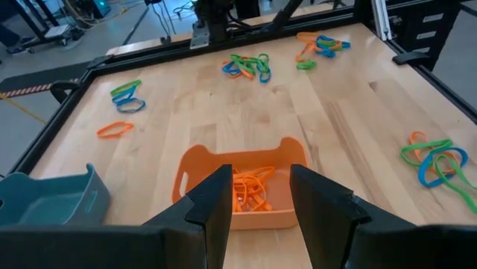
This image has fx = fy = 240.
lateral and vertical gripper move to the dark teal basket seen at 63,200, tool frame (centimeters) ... 28 to the left and 16 down
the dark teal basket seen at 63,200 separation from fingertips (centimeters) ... 39
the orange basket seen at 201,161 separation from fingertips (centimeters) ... 23
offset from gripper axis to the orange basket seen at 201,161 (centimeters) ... 6 to the left and 9 down
